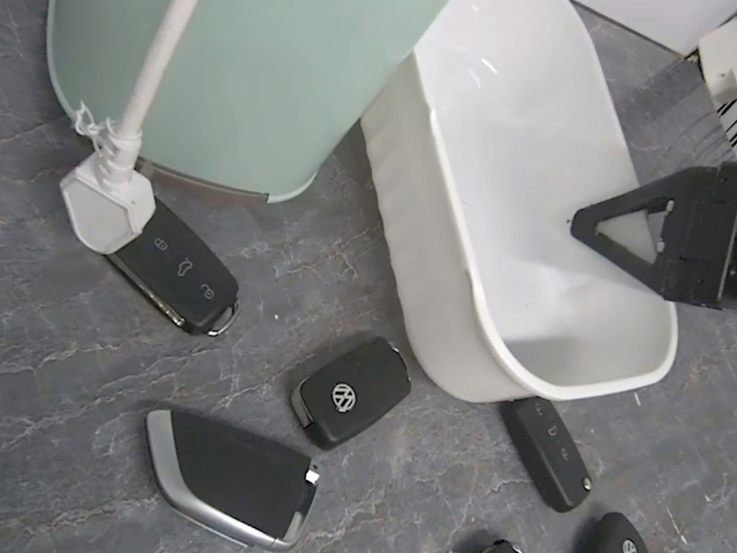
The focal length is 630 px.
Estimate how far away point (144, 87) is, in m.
0.205
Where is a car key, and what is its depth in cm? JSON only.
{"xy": [167, 258], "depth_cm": 27.3}
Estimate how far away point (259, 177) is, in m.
0.295
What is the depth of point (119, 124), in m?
0.214
